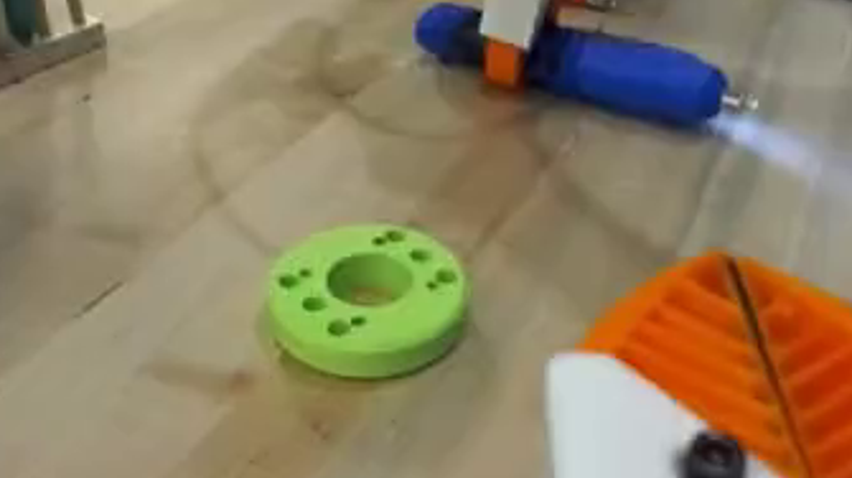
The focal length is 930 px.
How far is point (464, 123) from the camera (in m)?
0.57
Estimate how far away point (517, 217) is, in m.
0.49
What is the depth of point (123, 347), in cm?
39.2
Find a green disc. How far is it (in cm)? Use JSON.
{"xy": [370, 280], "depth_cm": 42.6}
